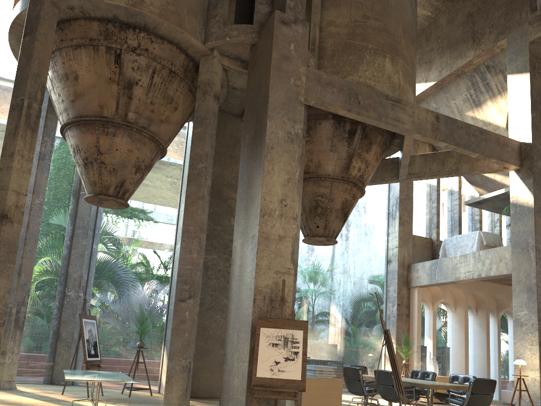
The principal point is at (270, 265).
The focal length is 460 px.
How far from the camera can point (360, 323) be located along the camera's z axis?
5572 centimetres

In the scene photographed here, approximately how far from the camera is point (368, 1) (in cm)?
966

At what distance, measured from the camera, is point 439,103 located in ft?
47.8

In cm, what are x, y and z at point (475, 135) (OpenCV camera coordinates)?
(455, -289, 1032)

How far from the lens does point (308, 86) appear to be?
8.59 m

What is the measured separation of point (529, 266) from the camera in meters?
10.3

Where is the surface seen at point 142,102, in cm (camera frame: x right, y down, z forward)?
(-228, -293, 831)

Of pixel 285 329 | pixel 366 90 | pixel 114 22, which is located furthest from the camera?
pixel 366 90

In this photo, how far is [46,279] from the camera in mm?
40618

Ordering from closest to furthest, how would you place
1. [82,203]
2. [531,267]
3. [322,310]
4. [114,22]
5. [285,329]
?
1. [285,329]
2. [114,22]
3. [531,267]
4. [82,203]
5. [322,310]

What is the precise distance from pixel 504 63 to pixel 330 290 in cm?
4467

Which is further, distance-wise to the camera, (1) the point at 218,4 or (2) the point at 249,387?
(1) the point at 218,4

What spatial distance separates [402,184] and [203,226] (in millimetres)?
8966

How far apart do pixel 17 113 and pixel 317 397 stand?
6.30 meters

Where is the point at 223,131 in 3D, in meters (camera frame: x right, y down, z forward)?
(-1.08, -3.09, 10.68)

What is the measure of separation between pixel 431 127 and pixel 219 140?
4640 mm

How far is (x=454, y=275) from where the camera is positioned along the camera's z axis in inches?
503

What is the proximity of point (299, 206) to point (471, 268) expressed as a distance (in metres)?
5.94

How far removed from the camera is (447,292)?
1519 cm

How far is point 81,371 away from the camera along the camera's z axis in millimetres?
7533

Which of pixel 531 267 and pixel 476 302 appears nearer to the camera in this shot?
pixel 531 267

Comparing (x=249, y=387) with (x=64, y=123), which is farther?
(x=64, y=123)

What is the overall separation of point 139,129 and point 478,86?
10.0 meters
